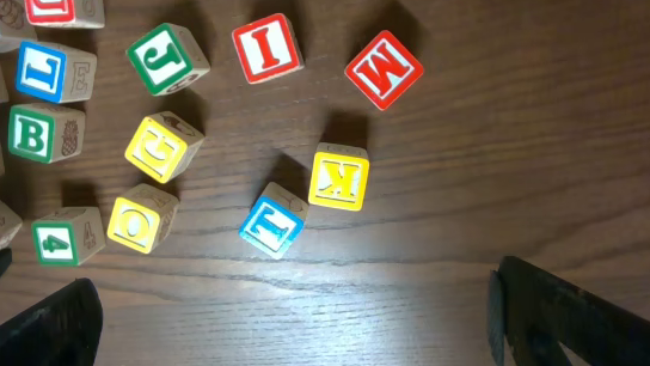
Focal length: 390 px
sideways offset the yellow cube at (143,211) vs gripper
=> Left: 9 centimetres.
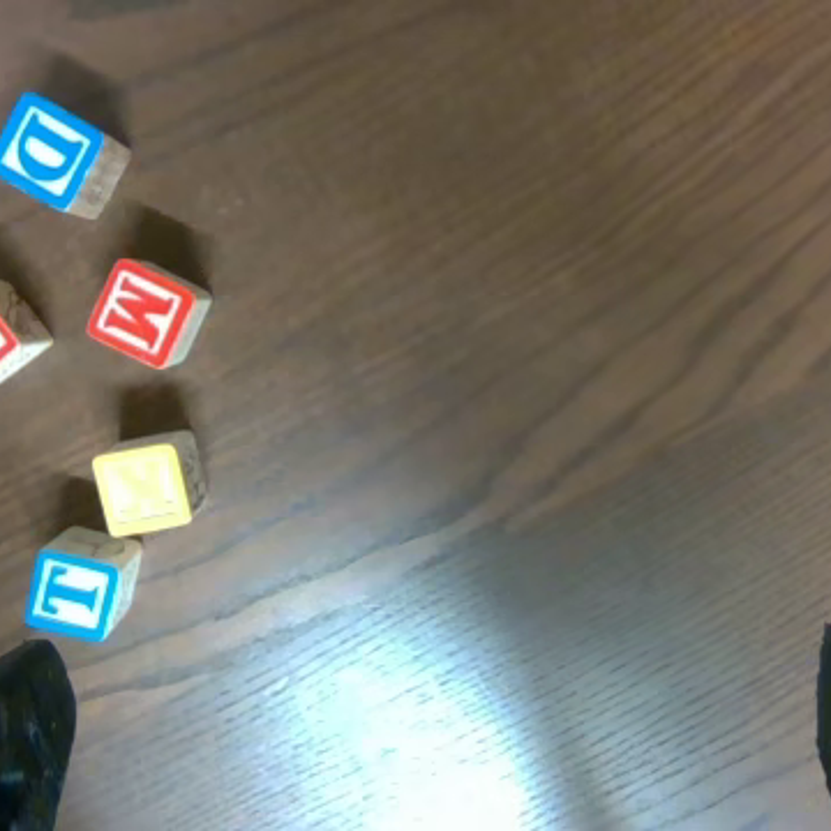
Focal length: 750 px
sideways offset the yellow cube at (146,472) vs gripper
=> Left: 10 centimetres.
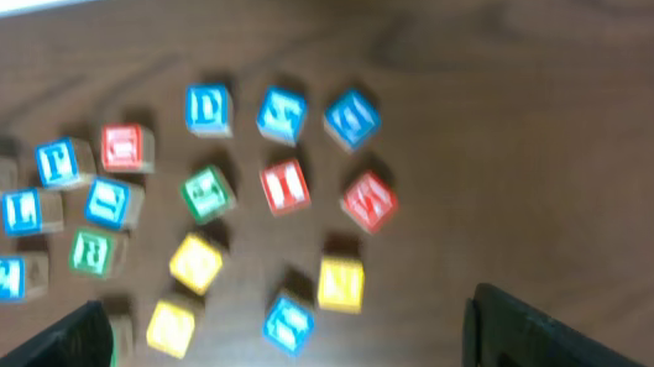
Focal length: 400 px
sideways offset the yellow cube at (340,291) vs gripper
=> Right: 4 centimetres.
